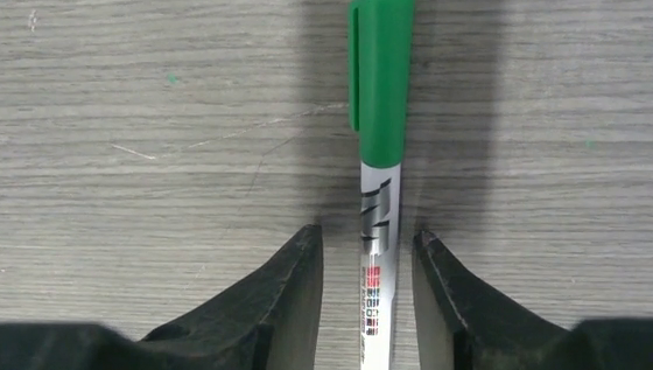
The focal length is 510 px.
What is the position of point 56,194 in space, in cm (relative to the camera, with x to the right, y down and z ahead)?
(-8.0, 0.3, 16.0)

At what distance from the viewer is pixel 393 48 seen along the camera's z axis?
10.8cm

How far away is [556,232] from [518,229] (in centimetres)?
1.1

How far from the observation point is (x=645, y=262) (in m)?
0.137

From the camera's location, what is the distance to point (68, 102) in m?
0.140

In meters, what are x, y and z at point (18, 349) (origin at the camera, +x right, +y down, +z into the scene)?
(-0.020, 0.011, 0.036)

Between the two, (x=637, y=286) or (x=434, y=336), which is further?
(x=637, y=286)

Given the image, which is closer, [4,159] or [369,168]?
[369,168]

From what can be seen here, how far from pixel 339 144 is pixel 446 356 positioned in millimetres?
67

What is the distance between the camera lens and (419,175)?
134mm

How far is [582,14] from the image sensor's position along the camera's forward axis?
103 millimetres

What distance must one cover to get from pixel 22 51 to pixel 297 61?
7.0 centimetres

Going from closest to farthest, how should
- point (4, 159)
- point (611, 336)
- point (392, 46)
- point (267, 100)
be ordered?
point (611, 336)
point (392, 46)
point (267, 100)
point (4, 159)

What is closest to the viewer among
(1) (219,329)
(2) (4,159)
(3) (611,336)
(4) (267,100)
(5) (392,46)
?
(3) (611,336)

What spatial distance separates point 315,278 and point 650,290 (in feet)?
0.330

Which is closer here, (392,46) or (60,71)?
(392,46)

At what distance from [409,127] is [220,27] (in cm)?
5.1

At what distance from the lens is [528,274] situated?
0.146m

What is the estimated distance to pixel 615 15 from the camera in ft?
0.335

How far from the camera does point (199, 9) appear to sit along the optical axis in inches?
4.68

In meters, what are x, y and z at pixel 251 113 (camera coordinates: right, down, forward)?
(-0.019, -0.018, 0.132)

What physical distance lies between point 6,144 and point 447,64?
12.5 cm

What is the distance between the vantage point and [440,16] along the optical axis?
0.109 metres
